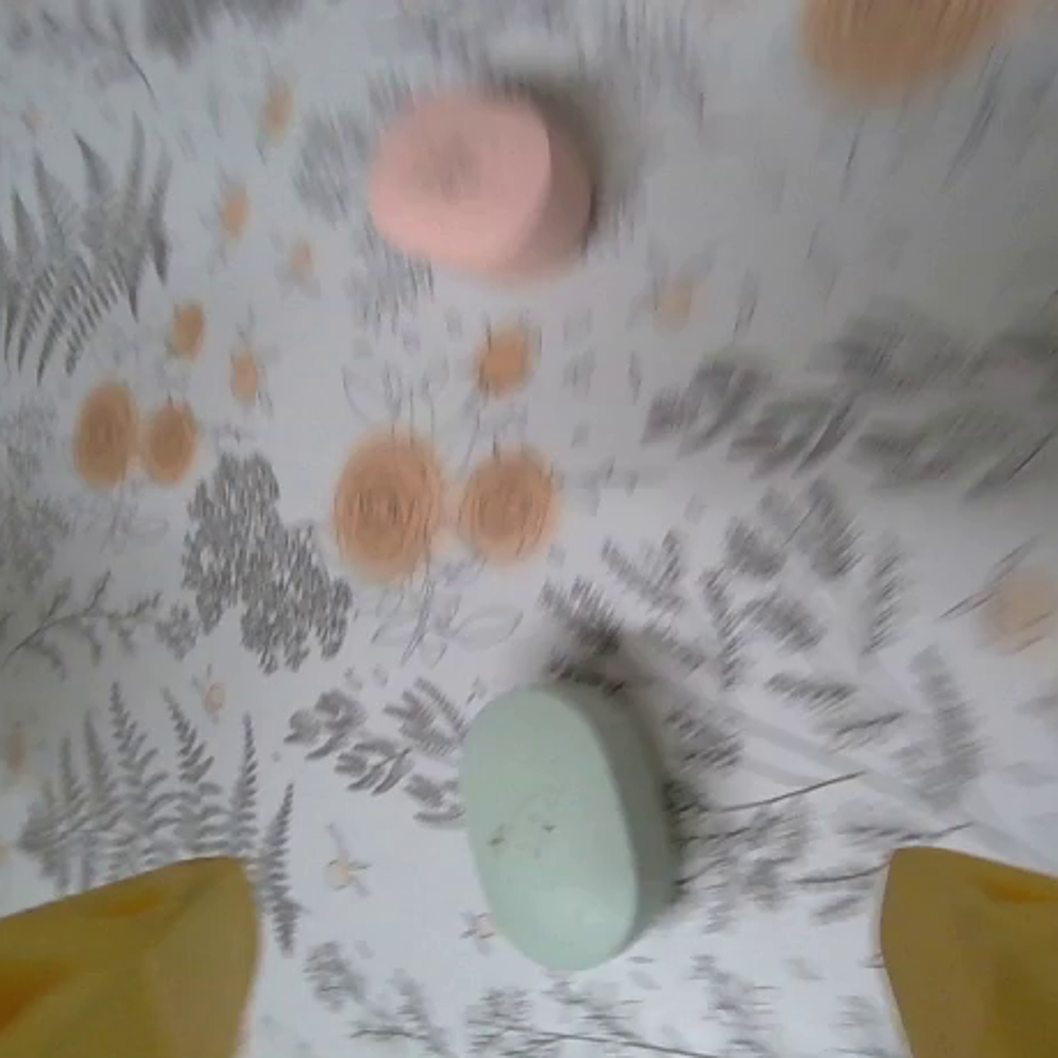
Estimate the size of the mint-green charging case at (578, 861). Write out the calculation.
Physical size ≈ 6.5 cm
Opposite edges: (535, 685), (604, 963)
Apparent size = √((604 − 535)² + (963 − 685)²) = 286 px
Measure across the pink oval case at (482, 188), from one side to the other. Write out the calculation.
Physical size ≈ 4.2 cm
Opposite edges: (470, 273), (497, 93)
Apparent size = √((497 − 470)² + (273 − 93)²) = 182 px
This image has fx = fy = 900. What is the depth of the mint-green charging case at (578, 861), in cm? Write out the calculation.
Distance from the camera = focal length × physical size / apparent size = 900 × 6.5 / 286 = 20.5 cm
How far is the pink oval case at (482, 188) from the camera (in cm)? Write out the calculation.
Distance from the camera = focal length × physical size / apparent size = 900 × 4.2 / 182 = 20.8 cm
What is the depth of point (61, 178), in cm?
36.4
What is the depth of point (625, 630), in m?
0.210
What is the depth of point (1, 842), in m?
0.353
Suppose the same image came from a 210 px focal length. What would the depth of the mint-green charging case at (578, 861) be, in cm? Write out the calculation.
Distance from the camera = focal length × physical size / apparent size = 210 × 6.5 / 286 = 4.8 cm
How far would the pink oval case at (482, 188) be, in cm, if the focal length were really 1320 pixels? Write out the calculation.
Distance from the camera = focal length × physical size / apparent size = 1320 × 4.2 / 182 = 30.5 cm
